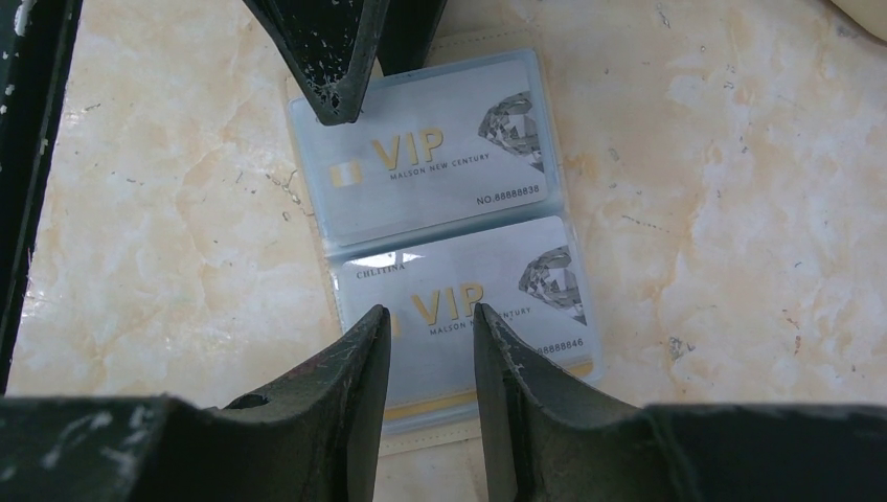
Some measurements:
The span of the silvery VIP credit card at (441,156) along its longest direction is ninety-six millimetres.
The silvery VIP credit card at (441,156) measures fifty-eight millimetres across.
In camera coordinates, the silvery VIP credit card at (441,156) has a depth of one hundred seventy-four millimetres.
